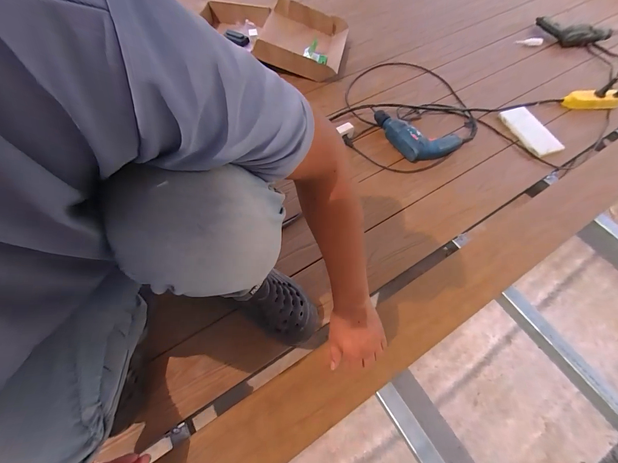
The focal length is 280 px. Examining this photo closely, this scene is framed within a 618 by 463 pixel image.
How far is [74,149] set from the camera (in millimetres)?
146

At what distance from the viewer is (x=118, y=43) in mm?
127

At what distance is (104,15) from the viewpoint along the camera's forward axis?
123 millimetres

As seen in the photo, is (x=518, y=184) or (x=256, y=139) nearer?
(x=256, y=139)

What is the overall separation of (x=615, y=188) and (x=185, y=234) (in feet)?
3.87

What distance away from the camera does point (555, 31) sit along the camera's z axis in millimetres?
1092

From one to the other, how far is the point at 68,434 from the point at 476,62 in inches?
57.24

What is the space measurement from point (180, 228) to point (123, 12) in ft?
0.37

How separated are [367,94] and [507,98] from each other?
485 millimetres

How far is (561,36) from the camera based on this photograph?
1.09 metres

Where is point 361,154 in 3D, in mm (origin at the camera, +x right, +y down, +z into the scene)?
(163, -237, 871)

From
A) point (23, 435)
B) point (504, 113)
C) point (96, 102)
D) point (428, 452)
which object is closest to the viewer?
point (96, 102)

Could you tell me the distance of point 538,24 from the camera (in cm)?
117.4

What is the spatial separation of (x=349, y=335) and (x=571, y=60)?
142.6cm

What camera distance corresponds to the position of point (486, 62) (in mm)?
1093

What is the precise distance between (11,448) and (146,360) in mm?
433

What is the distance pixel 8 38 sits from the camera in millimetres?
108

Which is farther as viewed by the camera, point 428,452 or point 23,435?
point 428,452

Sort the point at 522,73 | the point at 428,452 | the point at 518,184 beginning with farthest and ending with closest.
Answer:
the point at 522,73 > the point at 518,184 > the point at 428,452

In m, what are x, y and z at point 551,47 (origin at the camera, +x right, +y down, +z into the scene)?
(0.975, -0.739, 1.117)

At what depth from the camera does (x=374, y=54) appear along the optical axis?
3.672 feet

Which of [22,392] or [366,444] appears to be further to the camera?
[366,444]

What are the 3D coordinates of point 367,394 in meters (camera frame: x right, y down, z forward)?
(0.119, 0.331, 0.563)
